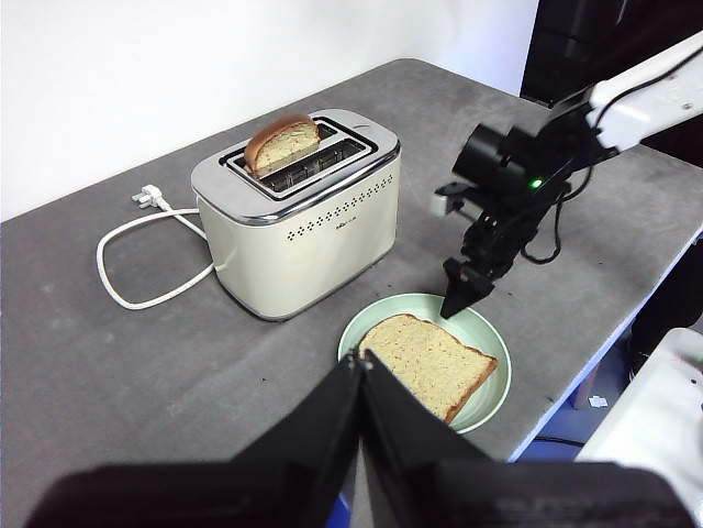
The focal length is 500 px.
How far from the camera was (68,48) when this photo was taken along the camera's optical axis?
73.8 cm

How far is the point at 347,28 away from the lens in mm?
1104

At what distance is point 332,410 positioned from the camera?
0.10 metres

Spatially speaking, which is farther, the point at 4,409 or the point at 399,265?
the point at 399,265

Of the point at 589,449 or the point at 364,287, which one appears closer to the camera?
the point at 589,449

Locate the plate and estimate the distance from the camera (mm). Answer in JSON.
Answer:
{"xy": [487, 329], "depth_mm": 618}

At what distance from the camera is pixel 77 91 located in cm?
77.9

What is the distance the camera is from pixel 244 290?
0.62m

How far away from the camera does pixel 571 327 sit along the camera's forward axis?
644 millimetres

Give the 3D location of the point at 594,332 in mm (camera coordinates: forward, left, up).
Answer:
(636, -299, -87)

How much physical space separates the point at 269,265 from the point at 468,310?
0.833 ft

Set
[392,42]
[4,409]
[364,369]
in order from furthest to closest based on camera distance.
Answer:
[392,42]
[4,409]
[364,369]

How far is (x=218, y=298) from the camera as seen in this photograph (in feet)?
2.23

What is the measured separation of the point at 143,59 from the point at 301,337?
1.796ft

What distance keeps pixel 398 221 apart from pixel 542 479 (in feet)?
2.46

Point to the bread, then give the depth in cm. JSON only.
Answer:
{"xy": [427, 358], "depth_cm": 59.3}

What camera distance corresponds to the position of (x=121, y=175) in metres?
0.89

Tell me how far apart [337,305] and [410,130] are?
0.48 metres

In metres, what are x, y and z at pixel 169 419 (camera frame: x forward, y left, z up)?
(0.554, 0.210, -0.171)
